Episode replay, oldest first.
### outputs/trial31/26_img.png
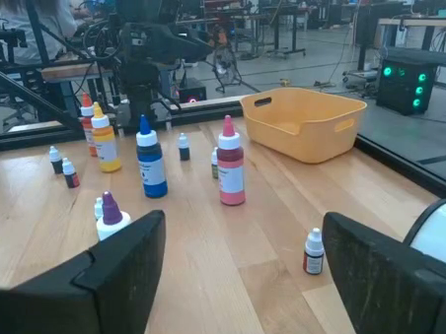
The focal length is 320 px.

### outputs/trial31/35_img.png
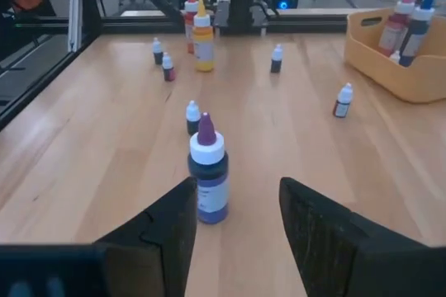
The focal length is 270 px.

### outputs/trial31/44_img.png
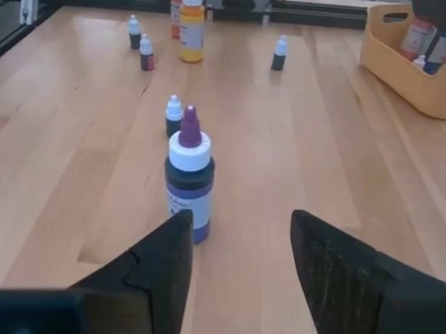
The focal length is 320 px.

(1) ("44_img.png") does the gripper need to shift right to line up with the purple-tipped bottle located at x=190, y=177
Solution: No
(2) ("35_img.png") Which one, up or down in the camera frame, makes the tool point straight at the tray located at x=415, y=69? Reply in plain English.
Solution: Direction: up.
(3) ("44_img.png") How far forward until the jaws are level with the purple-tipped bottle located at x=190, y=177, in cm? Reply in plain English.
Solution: Roughly 9.7 cm ahead of the tips.
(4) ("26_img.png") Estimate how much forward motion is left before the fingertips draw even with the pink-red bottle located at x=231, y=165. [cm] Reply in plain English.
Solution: I'd say 28.4 cm.
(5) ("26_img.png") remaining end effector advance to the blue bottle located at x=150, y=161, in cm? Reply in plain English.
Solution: About 31.5 cm along the axis.
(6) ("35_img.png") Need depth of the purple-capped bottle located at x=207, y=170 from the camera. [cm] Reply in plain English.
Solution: The purple-capped bottle located at x=207, y=170 sits about 21.1 cm away.
